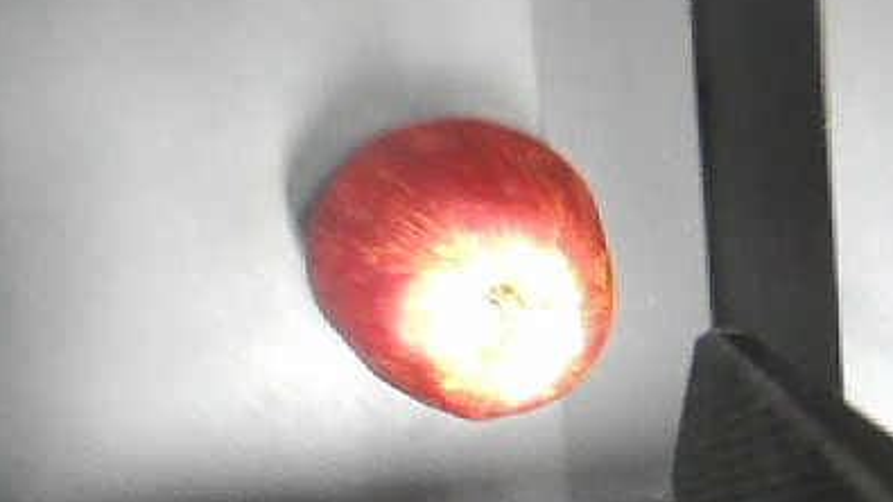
is the apple at (460, 267) thinner than 3 cm across
(yes/no)
No.
